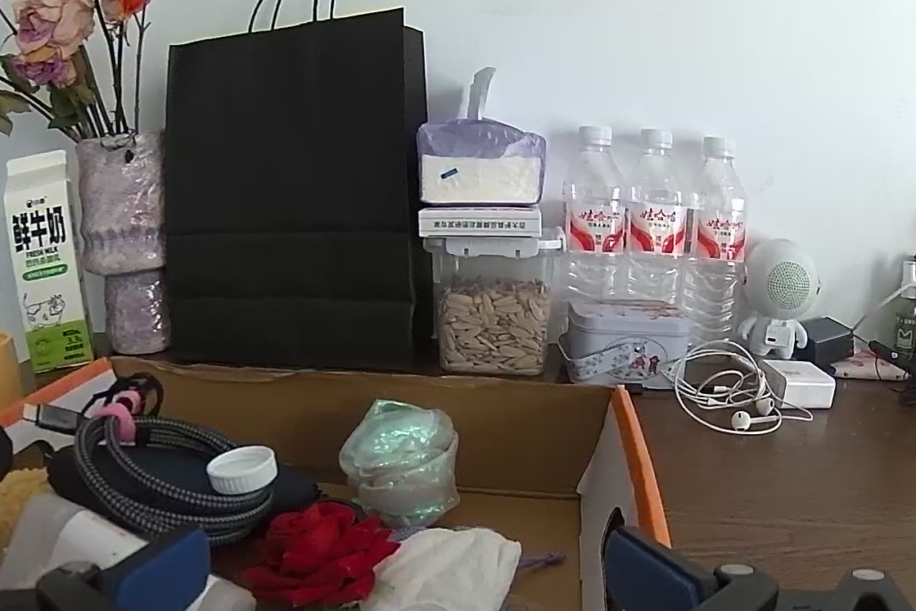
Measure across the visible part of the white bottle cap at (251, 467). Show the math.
Physical span: about 2.9 cm
Endpoints: (209, 478), (276, 461)
Apparent span = sqrt((276 - 209)^2 + (478 - 461)^2) = 69 px
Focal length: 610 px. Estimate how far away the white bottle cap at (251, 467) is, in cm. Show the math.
Distance = focal length * physical span / apparent span = 610 * 2.9 / 69 = 25.6 cm
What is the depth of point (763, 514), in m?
0.314
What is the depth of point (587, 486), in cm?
32.0
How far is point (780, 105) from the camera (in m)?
0.504
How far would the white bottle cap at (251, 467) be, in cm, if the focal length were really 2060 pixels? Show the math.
Distance = focal length * physical span / apparent span = 2060 * 2.9 / 69 = 86.6 cm
